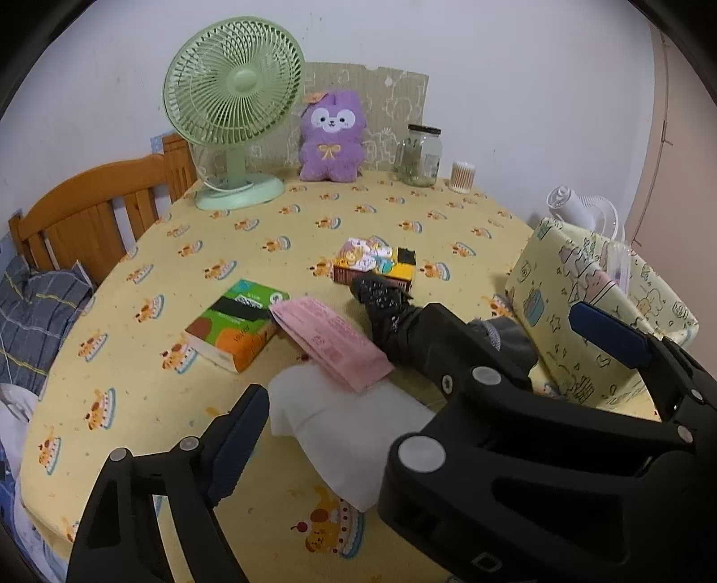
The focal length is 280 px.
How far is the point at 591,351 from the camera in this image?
14.3 cm

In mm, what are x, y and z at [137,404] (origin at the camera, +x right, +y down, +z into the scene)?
(-162, 66, 142)

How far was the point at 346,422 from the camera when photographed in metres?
0.134

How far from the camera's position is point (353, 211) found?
40.3 cm

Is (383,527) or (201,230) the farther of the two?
(201,230)

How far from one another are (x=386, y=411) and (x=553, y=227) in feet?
0.656

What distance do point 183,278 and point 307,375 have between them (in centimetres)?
20.3

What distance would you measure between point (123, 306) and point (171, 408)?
0.510 ft

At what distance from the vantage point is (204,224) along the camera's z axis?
35.1cm

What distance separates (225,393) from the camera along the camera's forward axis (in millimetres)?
164

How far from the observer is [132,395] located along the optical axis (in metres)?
0.146

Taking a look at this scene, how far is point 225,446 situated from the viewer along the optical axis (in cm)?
6.8

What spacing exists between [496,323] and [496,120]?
692 mm

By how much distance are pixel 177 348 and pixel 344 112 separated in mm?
534

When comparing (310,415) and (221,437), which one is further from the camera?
(310,415)

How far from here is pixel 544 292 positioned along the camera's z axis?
19.9 centimetres

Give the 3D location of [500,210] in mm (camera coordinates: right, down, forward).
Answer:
(302, -224, 516)

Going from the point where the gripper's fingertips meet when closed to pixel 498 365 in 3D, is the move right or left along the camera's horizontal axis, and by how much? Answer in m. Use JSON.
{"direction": "right", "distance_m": 0.034}

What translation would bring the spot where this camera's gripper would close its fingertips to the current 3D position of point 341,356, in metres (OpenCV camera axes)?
(-0.012, -0.009, 0.035)

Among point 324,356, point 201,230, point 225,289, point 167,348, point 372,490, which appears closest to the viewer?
point 372,490

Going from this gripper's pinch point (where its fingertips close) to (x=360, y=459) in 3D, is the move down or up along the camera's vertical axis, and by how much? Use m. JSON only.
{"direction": "down", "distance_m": 0.035}

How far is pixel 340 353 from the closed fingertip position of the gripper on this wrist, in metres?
0.041

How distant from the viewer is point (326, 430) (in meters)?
0.129

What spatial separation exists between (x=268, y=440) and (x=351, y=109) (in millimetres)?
598

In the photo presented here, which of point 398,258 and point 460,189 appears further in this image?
point 460,189

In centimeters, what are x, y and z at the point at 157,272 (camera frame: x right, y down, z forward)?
(-23.9, -4.8, 25.7)

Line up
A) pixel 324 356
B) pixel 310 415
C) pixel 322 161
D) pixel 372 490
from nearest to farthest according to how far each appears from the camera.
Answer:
1. pixel 372 490
2. pixel 310 415
3. pixel 324 356
4. pixel 322 161
